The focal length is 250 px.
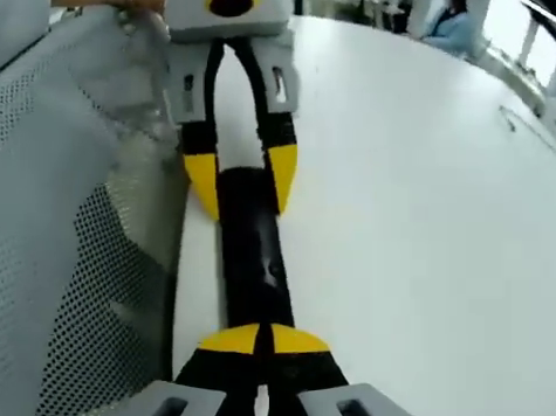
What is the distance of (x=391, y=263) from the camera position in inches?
6.60

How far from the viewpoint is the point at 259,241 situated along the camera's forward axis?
0.15m

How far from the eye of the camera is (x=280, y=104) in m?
0.15

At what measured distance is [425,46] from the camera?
0.58 m

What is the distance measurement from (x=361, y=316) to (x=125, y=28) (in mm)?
303

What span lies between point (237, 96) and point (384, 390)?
0.32 meters

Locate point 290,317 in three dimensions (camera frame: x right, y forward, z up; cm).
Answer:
(0.8, 13.3, -6.3)

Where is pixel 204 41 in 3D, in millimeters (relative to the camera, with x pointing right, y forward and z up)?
(-47, 132, 110)

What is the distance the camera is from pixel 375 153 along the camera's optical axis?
0.23 metres

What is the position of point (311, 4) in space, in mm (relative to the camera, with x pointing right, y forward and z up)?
(309, 1485, 1641)

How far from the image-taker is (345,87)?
1.003 ft

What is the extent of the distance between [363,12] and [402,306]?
2151 mm

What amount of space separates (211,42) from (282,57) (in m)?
0.05

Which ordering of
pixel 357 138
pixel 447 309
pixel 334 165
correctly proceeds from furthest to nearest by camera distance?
pixel 357 138, pixel 334 165, pixel 447 309

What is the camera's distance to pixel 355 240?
0.18 meters

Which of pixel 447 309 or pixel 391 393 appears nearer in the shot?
pixel 391 393

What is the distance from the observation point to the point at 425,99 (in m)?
0.32

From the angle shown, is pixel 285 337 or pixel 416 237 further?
pixel 416 237

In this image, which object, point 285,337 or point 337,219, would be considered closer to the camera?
point 285,337

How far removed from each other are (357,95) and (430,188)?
0.16 meters

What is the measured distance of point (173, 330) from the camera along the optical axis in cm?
13.0

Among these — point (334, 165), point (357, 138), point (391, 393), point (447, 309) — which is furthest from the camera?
point (357, 138)

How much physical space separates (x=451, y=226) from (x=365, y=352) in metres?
0.14
